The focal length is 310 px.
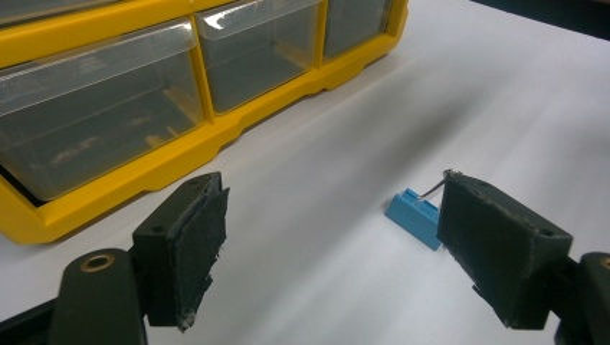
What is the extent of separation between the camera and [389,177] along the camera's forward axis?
247mm

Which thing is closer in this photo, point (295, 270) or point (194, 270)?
point (194, 270)

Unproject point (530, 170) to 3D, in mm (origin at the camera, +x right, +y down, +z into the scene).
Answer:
(191, -1, 260)

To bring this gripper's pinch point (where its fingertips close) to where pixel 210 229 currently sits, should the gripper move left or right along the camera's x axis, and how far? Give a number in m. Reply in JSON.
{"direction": "left", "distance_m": 0.037}

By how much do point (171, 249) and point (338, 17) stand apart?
0.28 metres

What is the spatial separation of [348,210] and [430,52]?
27.4 centimetres

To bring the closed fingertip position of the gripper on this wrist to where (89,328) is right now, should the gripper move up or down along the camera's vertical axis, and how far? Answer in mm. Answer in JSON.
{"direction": "down", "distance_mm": 17}

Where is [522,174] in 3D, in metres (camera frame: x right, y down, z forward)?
(0.182, 0.002, 0.256)

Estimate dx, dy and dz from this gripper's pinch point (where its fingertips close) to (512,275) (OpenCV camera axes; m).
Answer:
(0.037, 0.017, -0.042)

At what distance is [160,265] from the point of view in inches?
2.64

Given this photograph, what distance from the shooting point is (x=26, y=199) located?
0.17m

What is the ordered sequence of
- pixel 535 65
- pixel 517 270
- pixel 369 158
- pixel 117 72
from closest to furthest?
pixel 517 270, pixel 117 72, pixel 369 158, pixel 535 65

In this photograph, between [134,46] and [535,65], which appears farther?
[535,65]

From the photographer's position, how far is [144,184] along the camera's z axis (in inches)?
8.41

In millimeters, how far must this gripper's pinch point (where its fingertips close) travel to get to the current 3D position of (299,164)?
140

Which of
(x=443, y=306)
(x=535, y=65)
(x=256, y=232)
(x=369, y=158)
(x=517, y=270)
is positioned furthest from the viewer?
(x=535, y=65)

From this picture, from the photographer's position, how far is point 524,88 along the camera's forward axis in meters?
0.34

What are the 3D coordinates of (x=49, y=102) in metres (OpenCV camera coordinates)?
(-0.128, -0.035, 0.156)

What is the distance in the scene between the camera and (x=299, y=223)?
0.21 metres

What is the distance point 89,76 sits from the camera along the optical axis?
154 mm

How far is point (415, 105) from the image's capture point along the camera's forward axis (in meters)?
0.31

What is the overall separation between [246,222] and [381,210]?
97 mm

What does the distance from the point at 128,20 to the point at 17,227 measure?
0.13m

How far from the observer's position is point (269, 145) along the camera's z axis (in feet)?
0.87

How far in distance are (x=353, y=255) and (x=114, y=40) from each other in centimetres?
18.1

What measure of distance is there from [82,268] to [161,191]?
17.6 cm

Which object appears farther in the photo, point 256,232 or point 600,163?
point 600,163
